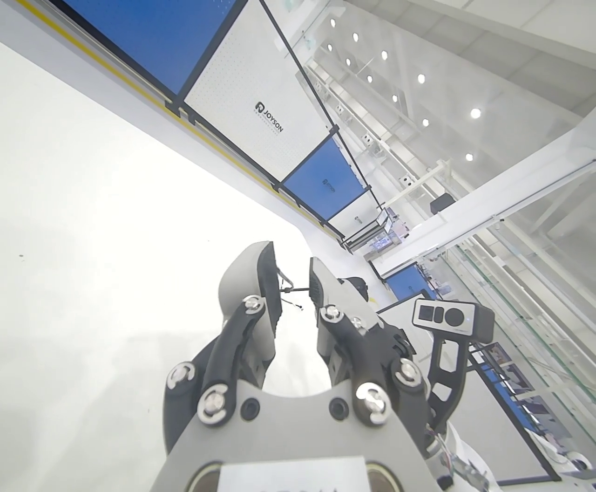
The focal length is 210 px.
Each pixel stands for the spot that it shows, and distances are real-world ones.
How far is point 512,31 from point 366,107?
250.9cm

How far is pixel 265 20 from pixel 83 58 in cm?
106.5

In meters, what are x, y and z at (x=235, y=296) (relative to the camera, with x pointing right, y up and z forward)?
(-0.024, -0.024, 0.097)

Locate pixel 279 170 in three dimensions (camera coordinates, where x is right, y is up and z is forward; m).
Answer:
(-0.087, 0.755, 2.066)

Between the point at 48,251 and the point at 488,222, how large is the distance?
10.734 ft

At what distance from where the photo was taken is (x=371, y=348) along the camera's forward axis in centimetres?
7.3

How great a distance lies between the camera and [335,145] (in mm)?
2043

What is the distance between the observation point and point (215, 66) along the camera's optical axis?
1.352 meters

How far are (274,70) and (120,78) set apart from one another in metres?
0.994

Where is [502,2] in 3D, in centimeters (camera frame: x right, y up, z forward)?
(200.1, 227.7, 192.9)

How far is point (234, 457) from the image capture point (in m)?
0.048

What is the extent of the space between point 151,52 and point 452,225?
3.307 m

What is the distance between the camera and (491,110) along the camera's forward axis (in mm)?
2526

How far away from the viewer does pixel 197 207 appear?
0.354m

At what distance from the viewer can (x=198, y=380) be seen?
0.068 metres

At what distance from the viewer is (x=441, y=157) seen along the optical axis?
3645 mm

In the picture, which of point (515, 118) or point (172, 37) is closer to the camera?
point (172, 37)

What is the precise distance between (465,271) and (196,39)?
15.215ft

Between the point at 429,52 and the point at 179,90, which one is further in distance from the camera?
the point at 429,52

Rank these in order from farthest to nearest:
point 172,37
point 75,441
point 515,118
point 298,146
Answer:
1. point 515,118
2. point 298,146
3. point 172,37
4. point 75,441

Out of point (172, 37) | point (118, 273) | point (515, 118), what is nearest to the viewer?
point (118, 273)

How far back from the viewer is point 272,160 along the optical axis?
195.9 cm

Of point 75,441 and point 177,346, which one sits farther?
point 177,346
